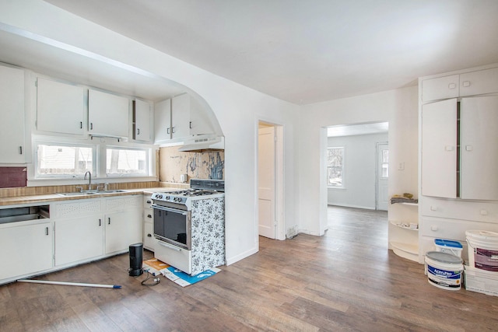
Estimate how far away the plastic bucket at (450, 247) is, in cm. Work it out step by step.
Opposite edges: (433, 242), (462, 250)
Actual span ≈ 36.2 cm
Span in the image = √((462 − 433)² + (250 − 242)²) = 30 px
Focal length ≈ 240 px
Depth = focal length × actual span ÷ span in the image = 240 × 36.2 ÷ 30 = 289.6 cm
